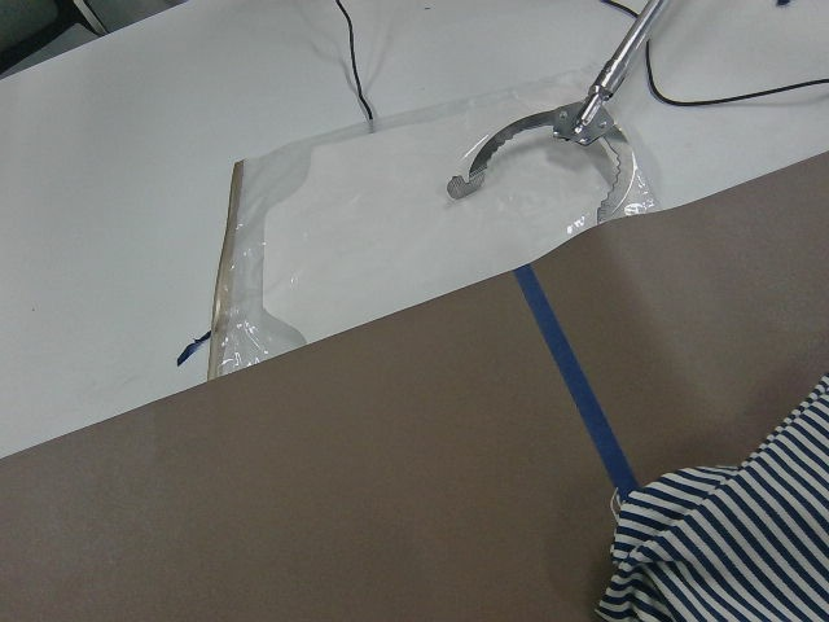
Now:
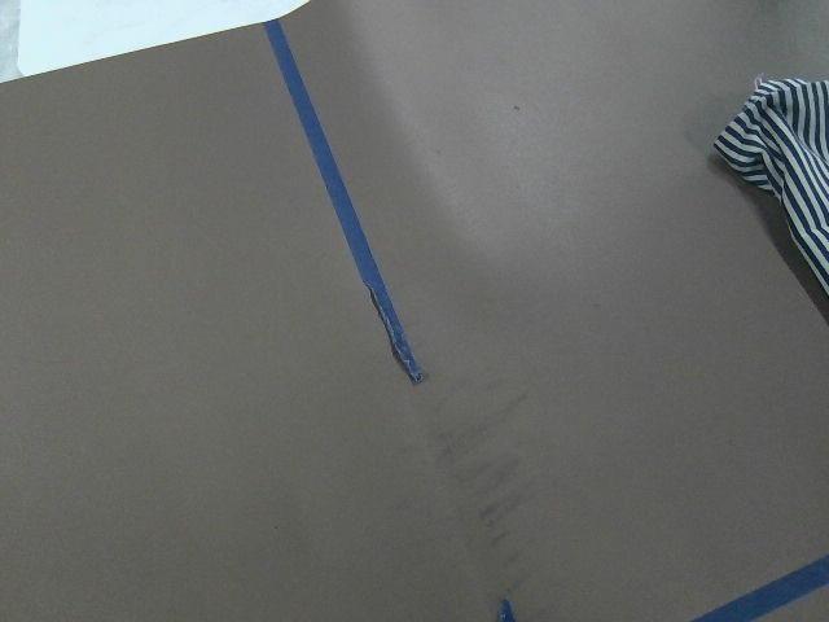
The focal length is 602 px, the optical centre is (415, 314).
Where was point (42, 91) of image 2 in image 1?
[294, 369]
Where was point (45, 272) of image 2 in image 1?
[306, 599]
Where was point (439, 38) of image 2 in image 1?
[728, 267]
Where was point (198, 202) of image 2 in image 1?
[463, 508]
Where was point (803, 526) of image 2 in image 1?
out of view
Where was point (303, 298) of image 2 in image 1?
out of view
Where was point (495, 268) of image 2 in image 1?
out of view
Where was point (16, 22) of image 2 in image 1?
[259, 254]
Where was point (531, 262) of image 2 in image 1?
out of view
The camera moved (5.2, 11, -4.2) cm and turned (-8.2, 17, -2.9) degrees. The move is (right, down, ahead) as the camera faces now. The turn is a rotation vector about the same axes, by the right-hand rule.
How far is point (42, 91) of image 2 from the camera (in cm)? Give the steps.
Same point in image 1: (294, 369)
Lens distortion: small
Without the rotation = (294, 369) rotated by (8.2, -17, 2.9) degrees = (90, 272)
Disparity in y = 272 - 91 = 181 px
Pixels from centre = 272 - 314 = -42 px
Depth = (focal length · move down - pixels from centre · move ahead) / disparity = (602 · 11 - (-42) · (-4.2)) / 181 = (6622 - 176.4) / 181 = 6445.6 / 181 = 35.6 cm
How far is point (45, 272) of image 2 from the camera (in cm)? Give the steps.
Same point in image 1: (306, 599)
Lens distortion: small
Without the rotation = (306, 599) rotated by (8.2, -17, 2.9) degrees = (104, 512)
Disparity in y = 512 - 272 = 240 px
Pixels from centre = 512 - 314 = 198 px
Depth = (focal length · move down - pixels from centre · move ahead) / disparity = (602 · 11 - 198 · (-4.2)) / 240 = (6622 - (-831.6)) / 240 = 7453.6 / 240 = 31.1 cm
